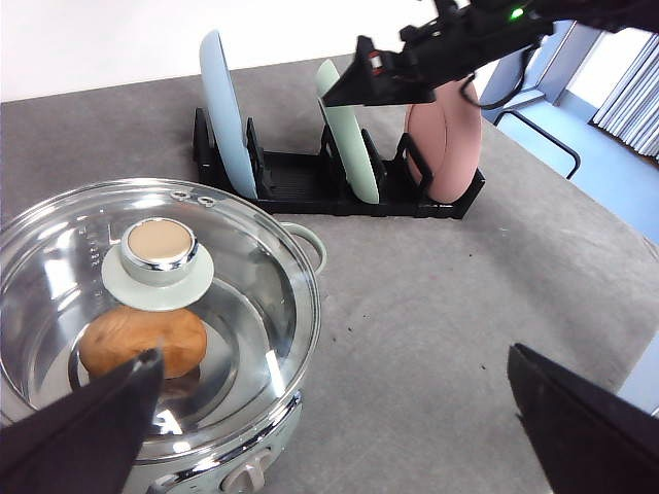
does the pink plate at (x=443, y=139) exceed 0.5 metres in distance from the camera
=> yes
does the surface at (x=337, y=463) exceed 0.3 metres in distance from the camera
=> yes
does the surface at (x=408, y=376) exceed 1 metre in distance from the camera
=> no
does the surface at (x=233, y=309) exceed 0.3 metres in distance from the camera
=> yes
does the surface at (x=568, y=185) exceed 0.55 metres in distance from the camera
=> yes
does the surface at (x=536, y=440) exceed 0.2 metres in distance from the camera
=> no
